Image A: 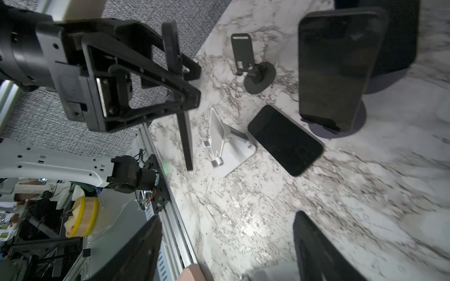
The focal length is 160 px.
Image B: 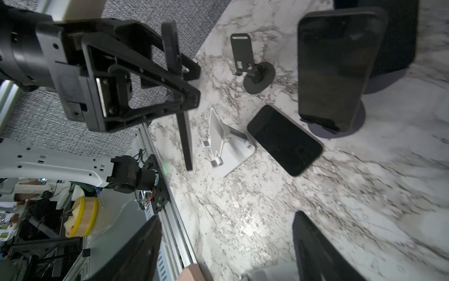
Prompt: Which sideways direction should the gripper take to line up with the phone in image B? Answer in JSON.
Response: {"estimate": "right"}

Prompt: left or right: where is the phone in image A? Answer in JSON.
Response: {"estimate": "right"}

